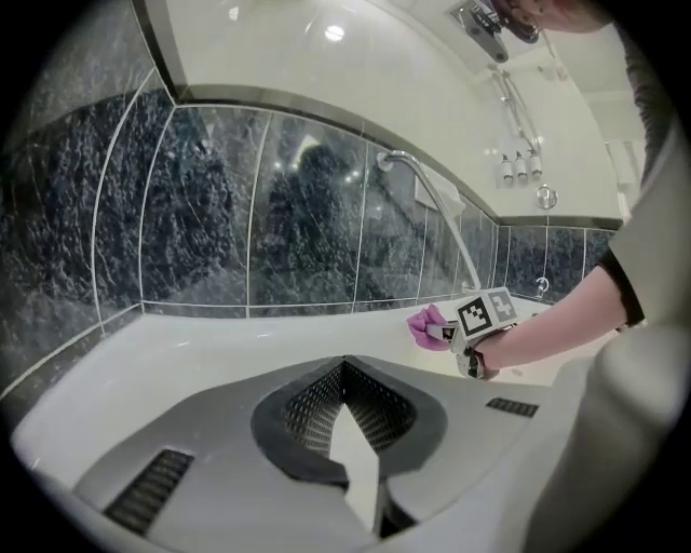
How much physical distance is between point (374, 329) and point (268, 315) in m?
0.24

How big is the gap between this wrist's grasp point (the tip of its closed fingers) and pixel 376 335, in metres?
0.29

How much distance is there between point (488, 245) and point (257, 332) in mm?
1094

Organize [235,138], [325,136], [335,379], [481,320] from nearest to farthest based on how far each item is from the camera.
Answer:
[335,379], [481,320], [235,138], [325,136]

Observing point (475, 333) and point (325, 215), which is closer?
point (475, 333)

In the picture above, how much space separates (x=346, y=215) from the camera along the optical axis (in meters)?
0.34

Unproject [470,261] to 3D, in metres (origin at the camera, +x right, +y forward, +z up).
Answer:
(0.432, 0.454, 0.037)

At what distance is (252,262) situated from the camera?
274 mm

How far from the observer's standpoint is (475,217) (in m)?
0.60

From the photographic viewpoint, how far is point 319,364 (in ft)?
0.31

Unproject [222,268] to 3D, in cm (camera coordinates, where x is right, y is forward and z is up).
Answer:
(-20.9, 25.3, 0.8)

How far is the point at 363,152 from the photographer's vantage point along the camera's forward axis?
1.086 feet

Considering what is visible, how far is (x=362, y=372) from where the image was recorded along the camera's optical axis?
8.4cm

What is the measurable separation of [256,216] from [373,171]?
0.930 ft

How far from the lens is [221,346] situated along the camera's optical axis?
0.730 feet

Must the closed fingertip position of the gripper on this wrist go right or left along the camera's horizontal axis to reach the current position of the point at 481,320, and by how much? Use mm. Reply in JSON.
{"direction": "right", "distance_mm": 209}

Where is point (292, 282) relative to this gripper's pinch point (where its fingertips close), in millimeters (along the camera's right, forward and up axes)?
(-102, 201, 35)

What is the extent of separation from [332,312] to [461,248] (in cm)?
42.7

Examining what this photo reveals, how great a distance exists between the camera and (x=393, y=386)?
6.6cm

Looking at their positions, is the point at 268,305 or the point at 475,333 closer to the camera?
the point at 475,333

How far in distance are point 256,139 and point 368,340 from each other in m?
0.48

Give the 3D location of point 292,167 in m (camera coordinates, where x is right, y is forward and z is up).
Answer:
(-0.093, 0.275, 0.203)

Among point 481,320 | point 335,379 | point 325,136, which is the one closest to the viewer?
point 335,379

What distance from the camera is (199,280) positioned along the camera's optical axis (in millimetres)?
236

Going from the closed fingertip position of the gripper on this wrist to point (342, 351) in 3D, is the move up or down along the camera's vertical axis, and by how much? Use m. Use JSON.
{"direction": "down", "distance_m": 0.113}

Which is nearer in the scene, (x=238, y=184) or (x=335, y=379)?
(x=335, y=379)

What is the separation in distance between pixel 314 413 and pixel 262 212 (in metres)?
0.30
